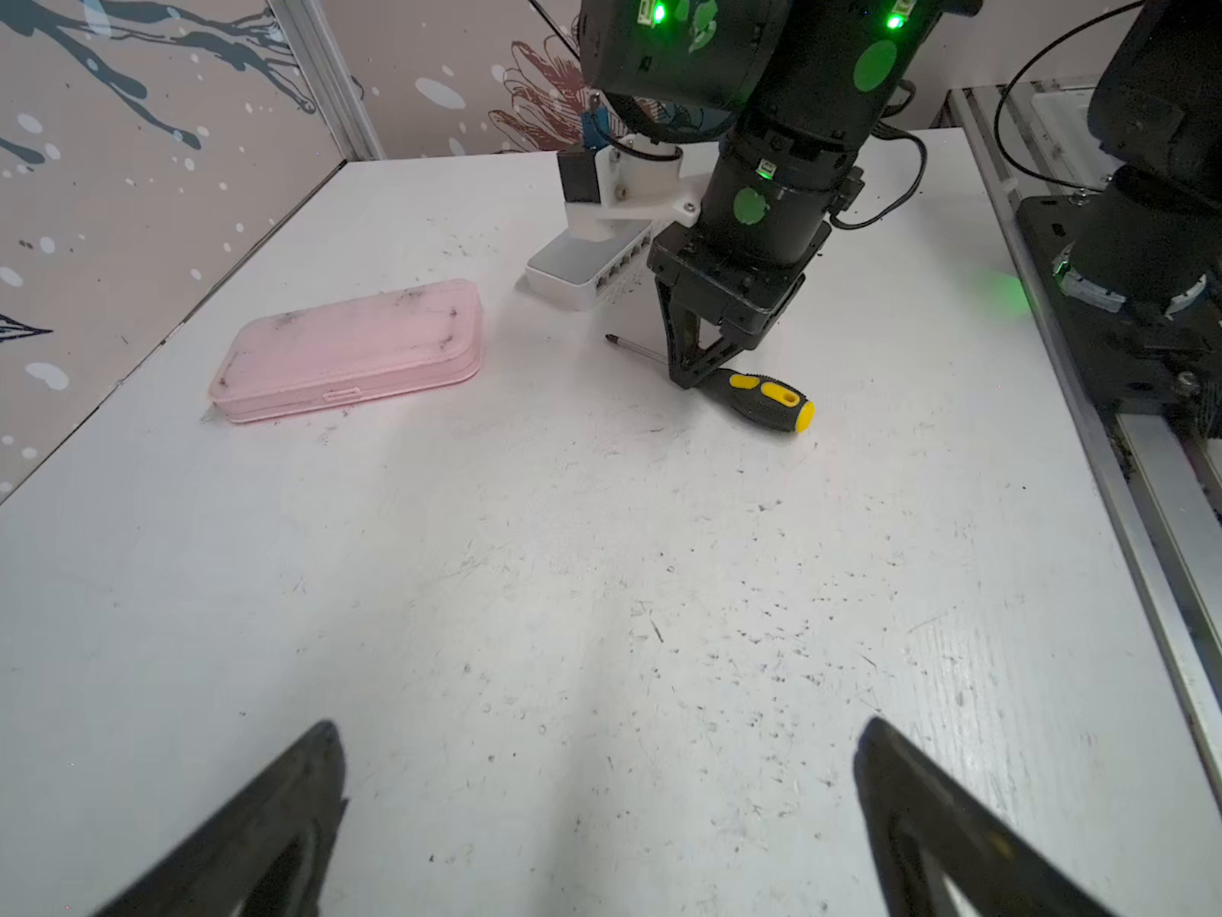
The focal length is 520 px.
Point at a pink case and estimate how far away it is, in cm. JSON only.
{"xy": [348, 350], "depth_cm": 37.8}
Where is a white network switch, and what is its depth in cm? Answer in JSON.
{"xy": [591, 270], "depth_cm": 40.4}
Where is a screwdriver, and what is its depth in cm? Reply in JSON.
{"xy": [761, 402], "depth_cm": 30.3}
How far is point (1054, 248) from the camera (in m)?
0.351
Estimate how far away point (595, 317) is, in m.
0.403
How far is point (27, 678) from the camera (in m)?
0.292
